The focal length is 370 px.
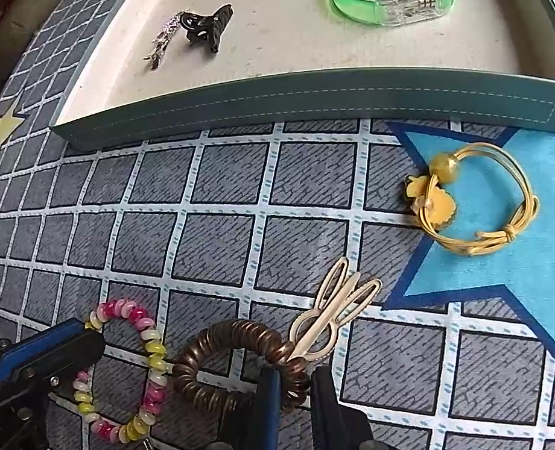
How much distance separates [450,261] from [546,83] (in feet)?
0.278

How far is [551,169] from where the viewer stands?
0.432 ft

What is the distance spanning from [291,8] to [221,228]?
153 millimetres

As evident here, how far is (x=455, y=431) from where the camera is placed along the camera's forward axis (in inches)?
4.33

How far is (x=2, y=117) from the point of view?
336 millimetres

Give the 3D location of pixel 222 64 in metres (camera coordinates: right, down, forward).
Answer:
(-0.033, -0.099, 0.210)

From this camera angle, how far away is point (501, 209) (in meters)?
0.134

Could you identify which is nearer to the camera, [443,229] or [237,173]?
[443,229]

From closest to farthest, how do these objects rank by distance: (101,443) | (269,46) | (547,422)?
(547,422) → (101,443) → (269,46)

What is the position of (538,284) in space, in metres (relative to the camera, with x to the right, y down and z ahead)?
(0.102, 0.019, 0.119)

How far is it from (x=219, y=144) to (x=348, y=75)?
0.079 m

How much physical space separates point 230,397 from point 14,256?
21.0 centimetres

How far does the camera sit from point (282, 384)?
13.1cm

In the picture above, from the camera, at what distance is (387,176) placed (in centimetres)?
15.5

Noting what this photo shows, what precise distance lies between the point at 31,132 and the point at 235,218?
0.830 ft

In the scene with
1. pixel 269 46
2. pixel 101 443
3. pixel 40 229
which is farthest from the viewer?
pixel 40 229

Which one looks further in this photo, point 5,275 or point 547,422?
point 5,275

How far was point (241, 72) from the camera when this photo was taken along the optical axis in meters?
0.202

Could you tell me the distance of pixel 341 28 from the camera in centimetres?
19.2

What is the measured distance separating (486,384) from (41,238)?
0.272 metres

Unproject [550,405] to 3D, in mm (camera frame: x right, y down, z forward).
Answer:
(105, 64, 101)

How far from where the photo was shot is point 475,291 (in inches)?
4.98

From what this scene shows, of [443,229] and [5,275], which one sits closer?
[443,229]
